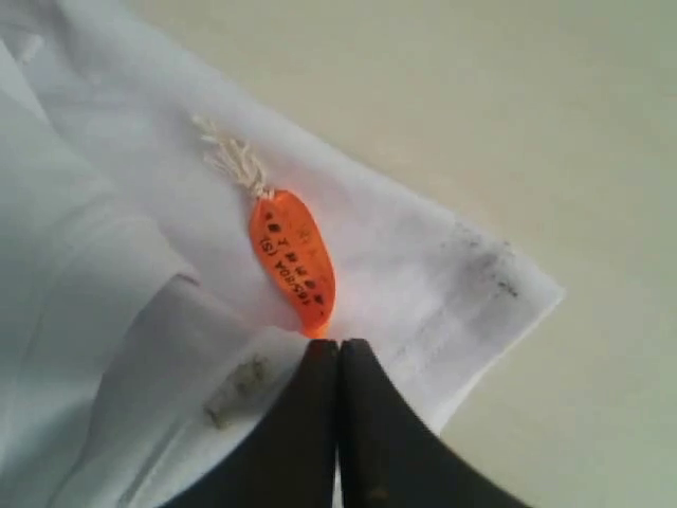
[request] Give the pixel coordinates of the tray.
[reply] I don't see the tray anywhere in the frame.
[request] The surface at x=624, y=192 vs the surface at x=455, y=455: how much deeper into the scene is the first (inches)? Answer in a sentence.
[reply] The surface at x=624, y=192 is farther from the camera than the surface at x=455, y=455 by 3.7 inches.
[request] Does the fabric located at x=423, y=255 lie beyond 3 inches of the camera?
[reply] yes
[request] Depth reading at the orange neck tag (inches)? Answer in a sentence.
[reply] The photo places the orange neck tag at a depth of 5.9 inches.
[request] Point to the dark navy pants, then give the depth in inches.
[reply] The camera can't see the dark navy pants from here.
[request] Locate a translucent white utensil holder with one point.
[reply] I can't see the translucent white utensil holder here.
